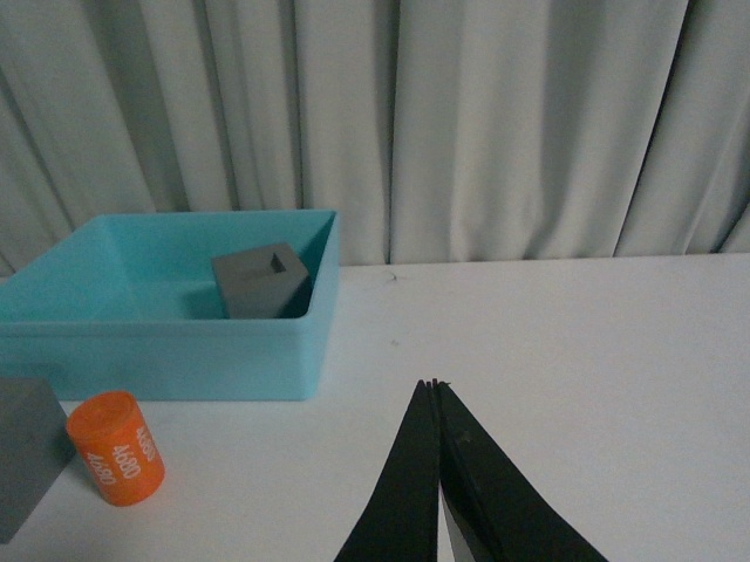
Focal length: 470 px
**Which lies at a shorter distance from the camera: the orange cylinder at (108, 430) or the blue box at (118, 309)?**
orange cylinder

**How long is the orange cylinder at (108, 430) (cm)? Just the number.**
9.1

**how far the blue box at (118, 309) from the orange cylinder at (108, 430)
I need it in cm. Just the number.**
31.1

